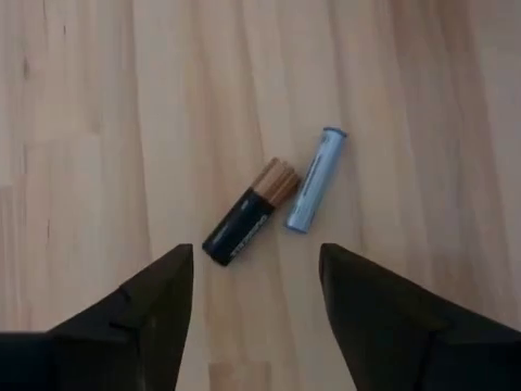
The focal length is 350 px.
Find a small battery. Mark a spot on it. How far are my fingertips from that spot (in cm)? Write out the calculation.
Where the fingertips would meet: pixel (254, 260), depth ~ 11.0 cm
Small battery: pixel (323, 163), depth ~ 13.2 cm
Ahead = object depth - fingertip depth = 13.2 - 11.0 = 2.2 cm
Right of the fingertips ~ 2.8 cm
Down from the fingertips ~ -3.2 cm
Straight-line distance = sqrt(ahead**2 + right**2 + down**2) = sqrt(2.2**2 + 2.8**2 + (-3.2)**2) = 4.8 cm
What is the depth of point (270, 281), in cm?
14.1
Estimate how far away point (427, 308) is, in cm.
6.5
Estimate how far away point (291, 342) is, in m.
0.137
